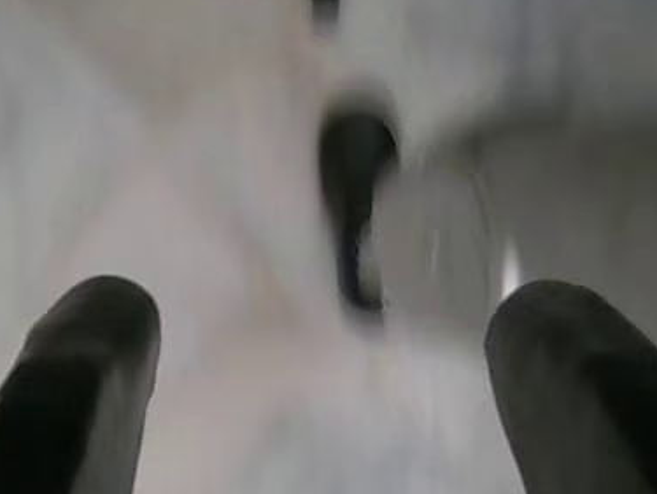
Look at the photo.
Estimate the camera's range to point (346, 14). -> 0.602 m
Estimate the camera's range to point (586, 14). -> 0.628 m
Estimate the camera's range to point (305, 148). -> 0.608 m
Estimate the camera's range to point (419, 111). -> 0.616 m
